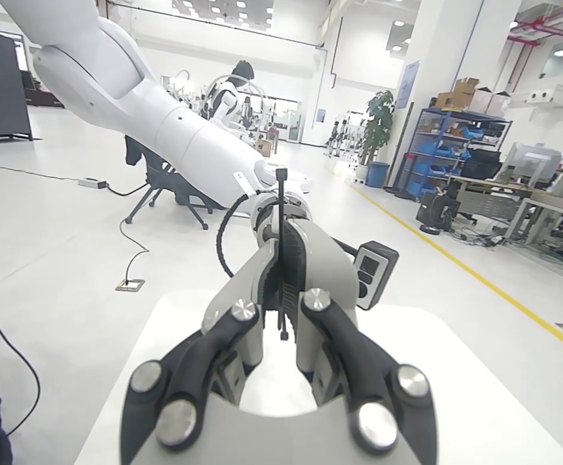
which nearer point x=102, y=309 or point x=378, y=143	point x=102, y=309
point x=10, y=354 depth value (meters)	1.06
camera depth of point x=88, y=366 (meters)	1.07
Distance (point x=365, y=76, point x=88, y=366) (meters)	7.55
point x=37, y=133 camera depth (meters)	4.55
